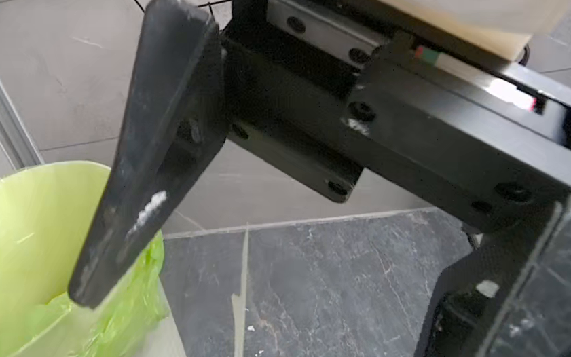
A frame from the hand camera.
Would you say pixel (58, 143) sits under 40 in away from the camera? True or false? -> true
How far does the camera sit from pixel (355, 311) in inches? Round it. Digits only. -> 26
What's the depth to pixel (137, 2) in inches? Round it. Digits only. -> 25
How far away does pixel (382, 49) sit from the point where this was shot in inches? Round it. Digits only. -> 5
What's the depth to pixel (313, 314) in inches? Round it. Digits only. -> 26
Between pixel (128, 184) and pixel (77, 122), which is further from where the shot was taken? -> pixel (77, 122)
